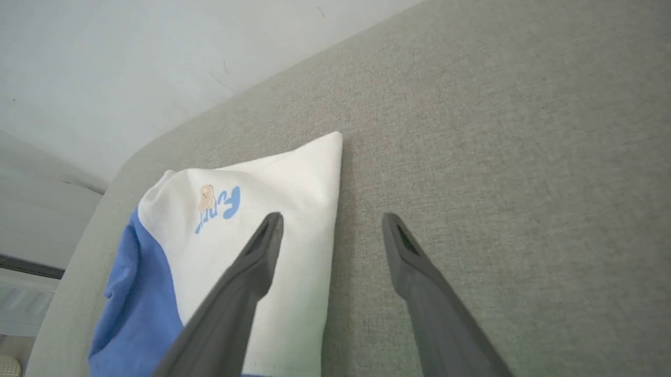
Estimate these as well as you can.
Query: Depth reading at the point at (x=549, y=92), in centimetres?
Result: 14.6
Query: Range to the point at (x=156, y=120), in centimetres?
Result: 66.5
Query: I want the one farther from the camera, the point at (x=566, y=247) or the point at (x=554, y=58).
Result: point at (x=554, y=58)
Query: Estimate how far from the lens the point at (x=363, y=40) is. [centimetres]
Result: 28.8
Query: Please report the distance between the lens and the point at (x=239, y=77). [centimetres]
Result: 55.0
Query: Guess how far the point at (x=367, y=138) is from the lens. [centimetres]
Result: 19.4
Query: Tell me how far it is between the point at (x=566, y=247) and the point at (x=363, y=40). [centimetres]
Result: 27.2
